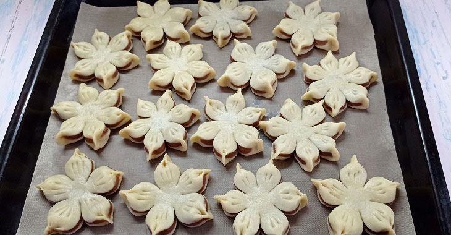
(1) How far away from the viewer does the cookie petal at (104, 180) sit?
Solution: About 586mm.
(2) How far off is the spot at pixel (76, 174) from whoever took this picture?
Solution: About 595mm.
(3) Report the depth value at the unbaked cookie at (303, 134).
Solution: About 618mm.
